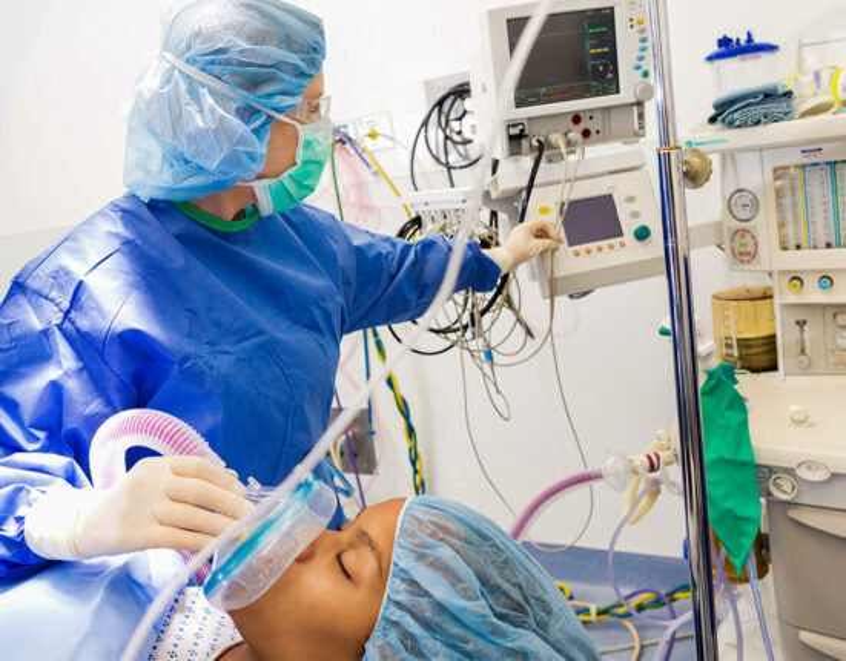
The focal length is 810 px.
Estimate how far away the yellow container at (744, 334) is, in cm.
196.5
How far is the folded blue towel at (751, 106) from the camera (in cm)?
170.9
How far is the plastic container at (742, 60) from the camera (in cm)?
198.4
